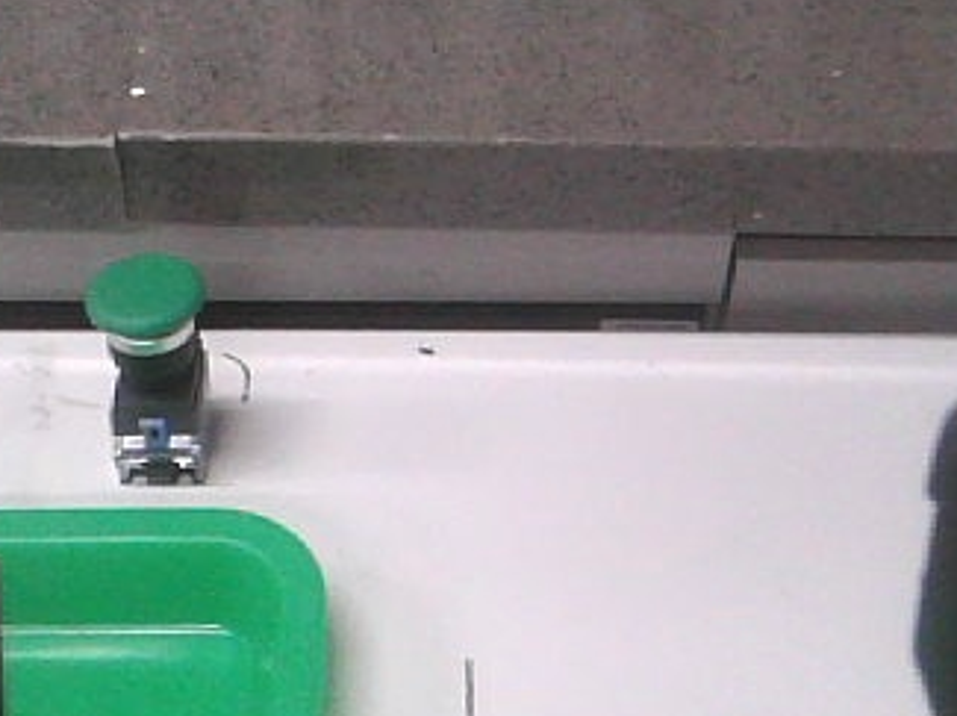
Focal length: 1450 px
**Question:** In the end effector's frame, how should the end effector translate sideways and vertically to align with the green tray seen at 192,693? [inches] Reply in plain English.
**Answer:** To center the green tray seen at 192,693 on the tool axis, the gripper moves 2.8 inches left and 8.8 inches down.

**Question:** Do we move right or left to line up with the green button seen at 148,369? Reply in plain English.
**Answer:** From the hand's current position, the green button seen at 148,369 is to the left.

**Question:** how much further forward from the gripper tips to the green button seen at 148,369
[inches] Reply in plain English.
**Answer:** The approach depth from the fingertips to the green button seen at 148,369 is about 12.8 inches.

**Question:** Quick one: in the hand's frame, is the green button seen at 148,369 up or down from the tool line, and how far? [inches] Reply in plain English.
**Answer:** In the end effector's frame, the vertical correction needed to align with the green button seen at 148,369 is 6.0 inches down.

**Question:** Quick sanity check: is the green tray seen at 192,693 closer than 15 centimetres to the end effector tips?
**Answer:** no

